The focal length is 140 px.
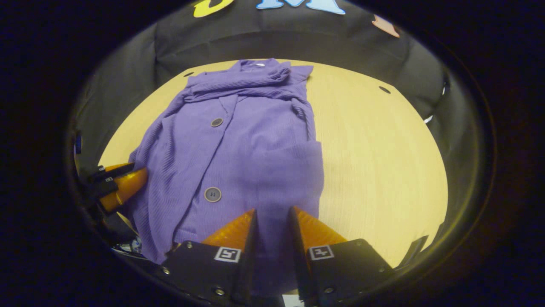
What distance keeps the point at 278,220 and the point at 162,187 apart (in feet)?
0.51

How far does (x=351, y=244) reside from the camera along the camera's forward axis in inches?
2.40

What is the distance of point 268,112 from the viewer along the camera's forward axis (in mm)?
216

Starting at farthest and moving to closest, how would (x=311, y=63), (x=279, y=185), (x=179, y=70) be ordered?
(x=179, y=70) > (x=311, y=63) > (x=279, y=185)

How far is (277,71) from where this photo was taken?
0.778ft

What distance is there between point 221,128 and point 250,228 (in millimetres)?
163

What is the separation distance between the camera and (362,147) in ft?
0.61

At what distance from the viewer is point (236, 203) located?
13.7cm

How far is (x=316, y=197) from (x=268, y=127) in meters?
0.13

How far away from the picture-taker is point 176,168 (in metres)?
0.16

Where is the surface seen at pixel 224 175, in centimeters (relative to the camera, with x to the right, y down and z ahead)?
(-5.8, 2.5, 15.4)

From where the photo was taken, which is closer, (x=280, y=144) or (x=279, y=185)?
(x=279, y=185)

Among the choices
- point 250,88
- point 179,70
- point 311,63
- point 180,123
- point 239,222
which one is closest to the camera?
point 239,222

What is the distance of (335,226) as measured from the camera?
4.92 inches

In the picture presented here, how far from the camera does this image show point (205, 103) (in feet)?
0.79

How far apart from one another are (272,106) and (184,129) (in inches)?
6.32

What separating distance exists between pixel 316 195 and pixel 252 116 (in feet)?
0.53

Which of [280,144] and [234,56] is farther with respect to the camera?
[234,56]

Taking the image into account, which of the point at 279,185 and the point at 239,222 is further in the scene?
the point at 279,185

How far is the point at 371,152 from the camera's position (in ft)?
0.59

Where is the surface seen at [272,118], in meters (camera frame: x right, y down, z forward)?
(-0.001, -0.068, 0.207)

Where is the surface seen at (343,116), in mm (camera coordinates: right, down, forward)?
(135, -87, 227)

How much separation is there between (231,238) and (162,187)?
0.13 metres
